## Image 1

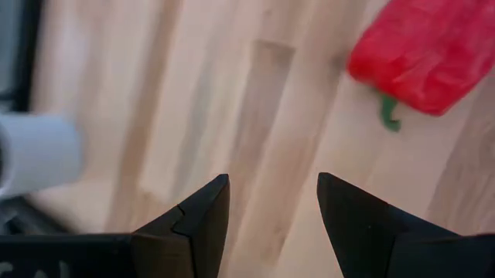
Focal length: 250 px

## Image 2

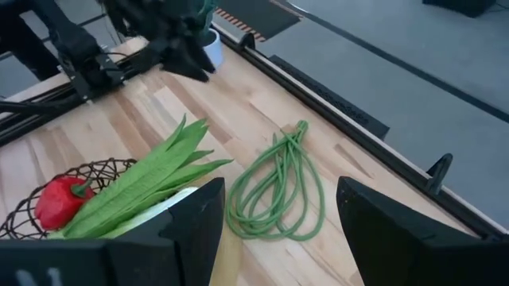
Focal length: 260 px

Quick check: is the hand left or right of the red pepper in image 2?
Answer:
right
